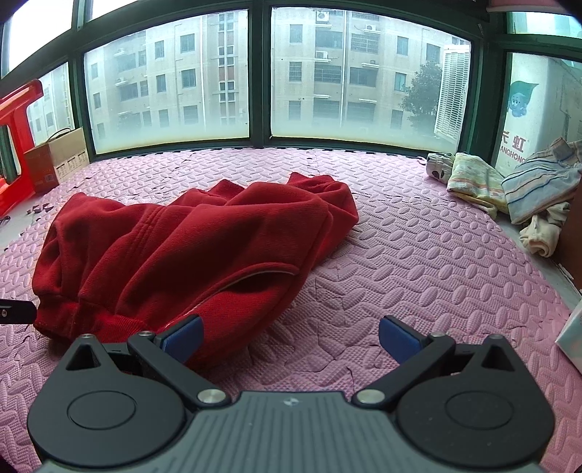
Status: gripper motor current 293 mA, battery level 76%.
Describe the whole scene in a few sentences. A dark red piece of fabric lies crumpled on a pink quilted surface beside large windows, with a multi-storey building visible outside. Some folded cloths are piled on the right, and a brown box and a red object are at the left. Two dark gripper fingers with blue tips reach in from the bottom of the view.
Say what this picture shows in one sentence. A gripper's view of a dark red cloth lying on a pink quilted surface in front of wide windows.
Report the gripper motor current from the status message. 293 mA
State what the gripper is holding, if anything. The gripper is open and isn't holding anything.
how far between the red garment at x=189, y=247 and point x=367, y=267
No need to be exact. 175 millimetres
